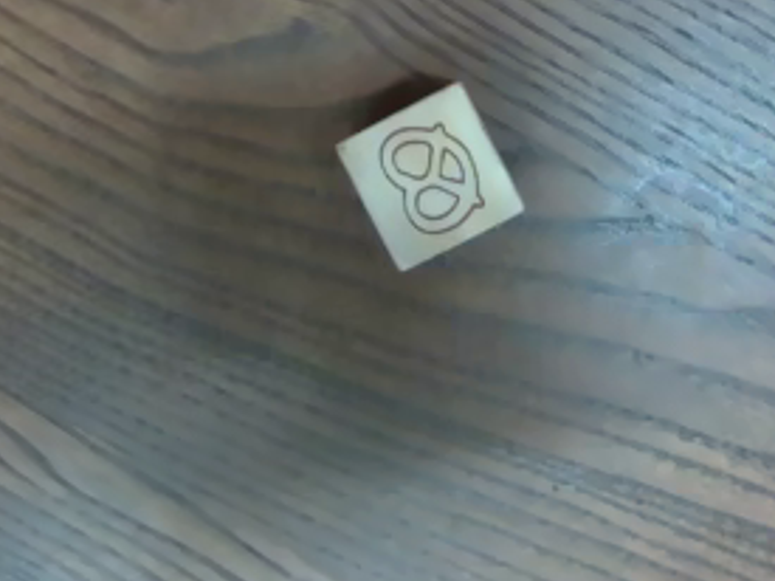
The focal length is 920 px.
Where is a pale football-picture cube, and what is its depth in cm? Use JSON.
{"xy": [426, 170], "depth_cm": 19.0}
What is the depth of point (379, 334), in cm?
22.6
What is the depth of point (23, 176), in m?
0.230
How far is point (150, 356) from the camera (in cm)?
23.2
